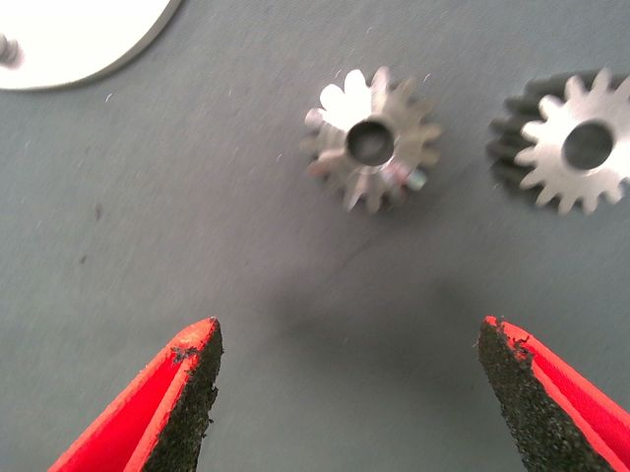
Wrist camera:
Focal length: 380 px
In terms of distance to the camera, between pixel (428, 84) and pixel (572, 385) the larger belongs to pixel (428, 84).
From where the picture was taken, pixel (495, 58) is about 12.7 cm away.
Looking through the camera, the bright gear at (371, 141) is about 12.8 cm away.
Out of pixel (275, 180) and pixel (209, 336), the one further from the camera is pixel (275, 180).
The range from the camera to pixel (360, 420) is 18.1 cm.
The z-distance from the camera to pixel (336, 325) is 16.3 cm.
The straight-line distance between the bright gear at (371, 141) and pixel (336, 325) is 7.9 cm.
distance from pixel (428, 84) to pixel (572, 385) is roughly 10.1 cm
